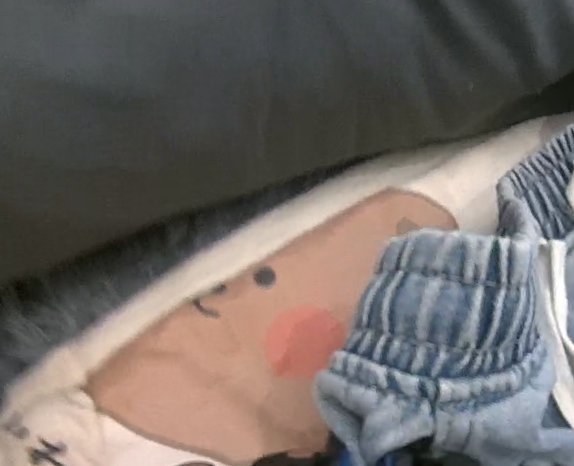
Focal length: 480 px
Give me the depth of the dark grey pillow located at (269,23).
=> around 16.7 centimetres
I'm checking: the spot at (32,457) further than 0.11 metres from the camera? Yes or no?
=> yes
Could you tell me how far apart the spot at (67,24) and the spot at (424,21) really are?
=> around 13.8 centimetres
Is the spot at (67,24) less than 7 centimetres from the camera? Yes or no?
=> no
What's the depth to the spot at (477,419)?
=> around 11.7 centimetres
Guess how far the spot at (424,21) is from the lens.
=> around 18.2 centimetres
